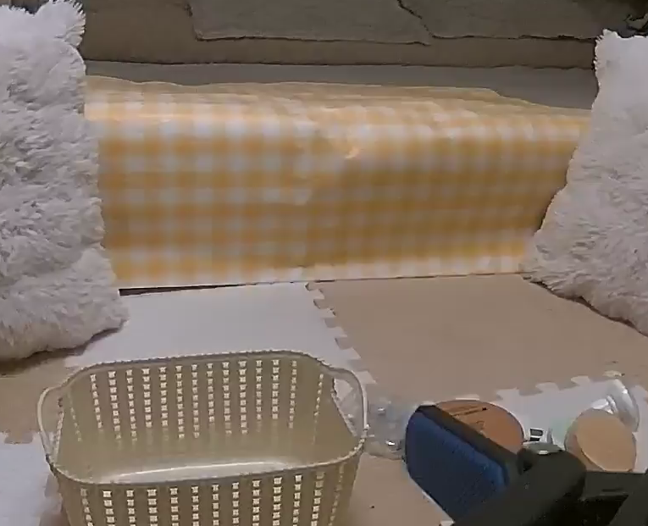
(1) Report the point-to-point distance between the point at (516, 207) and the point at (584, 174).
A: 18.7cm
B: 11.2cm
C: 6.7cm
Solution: B
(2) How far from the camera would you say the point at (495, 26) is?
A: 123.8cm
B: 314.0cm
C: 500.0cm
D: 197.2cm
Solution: D
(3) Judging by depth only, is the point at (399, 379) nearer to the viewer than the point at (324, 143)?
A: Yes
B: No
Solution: A
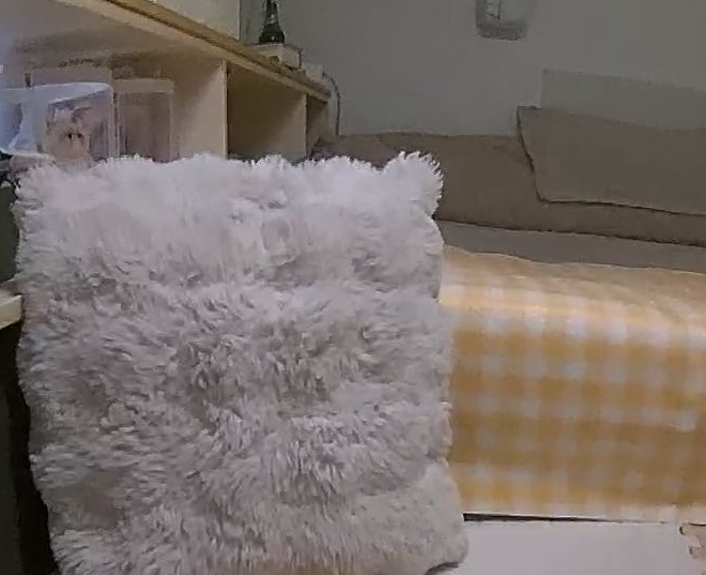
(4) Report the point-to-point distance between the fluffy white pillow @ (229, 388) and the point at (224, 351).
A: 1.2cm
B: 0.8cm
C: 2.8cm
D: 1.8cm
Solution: C
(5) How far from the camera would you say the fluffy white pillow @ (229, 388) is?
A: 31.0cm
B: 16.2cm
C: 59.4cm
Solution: C
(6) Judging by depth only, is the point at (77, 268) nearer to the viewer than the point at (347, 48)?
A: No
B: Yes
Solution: B
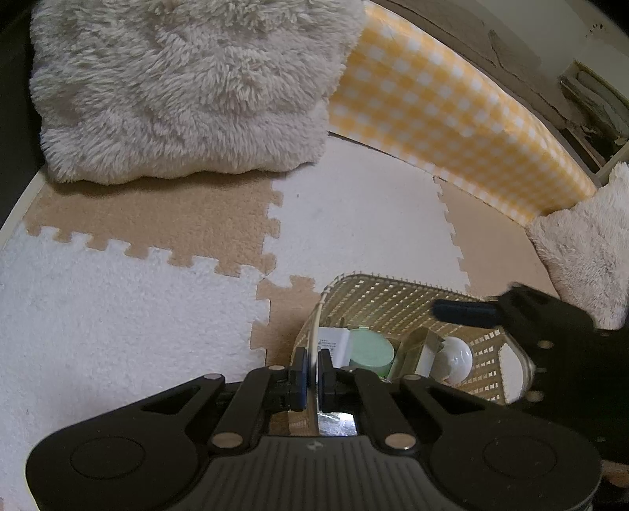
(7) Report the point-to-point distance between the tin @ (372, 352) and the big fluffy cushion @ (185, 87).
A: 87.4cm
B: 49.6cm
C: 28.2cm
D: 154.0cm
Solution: C
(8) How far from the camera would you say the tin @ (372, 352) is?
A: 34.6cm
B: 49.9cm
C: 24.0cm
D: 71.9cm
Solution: C
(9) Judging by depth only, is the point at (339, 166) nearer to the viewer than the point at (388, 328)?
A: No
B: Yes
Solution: A
